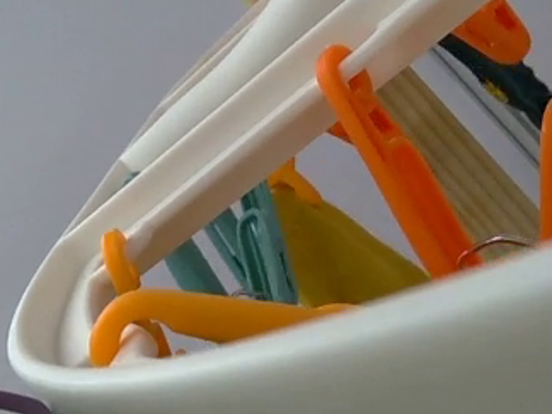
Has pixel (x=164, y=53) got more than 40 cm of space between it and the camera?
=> Yes.
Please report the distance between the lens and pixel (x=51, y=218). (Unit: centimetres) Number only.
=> 75.7
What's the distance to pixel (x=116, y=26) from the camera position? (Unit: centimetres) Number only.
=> 78.9
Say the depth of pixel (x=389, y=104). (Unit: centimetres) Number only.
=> 41.4
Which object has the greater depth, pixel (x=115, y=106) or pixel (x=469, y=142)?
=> pixel (x=115, y=106)
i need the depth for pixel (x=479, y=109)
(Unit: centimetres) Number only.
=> 83.5
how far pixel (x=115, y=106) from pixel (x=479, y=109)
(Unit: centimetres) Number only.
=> 43.9
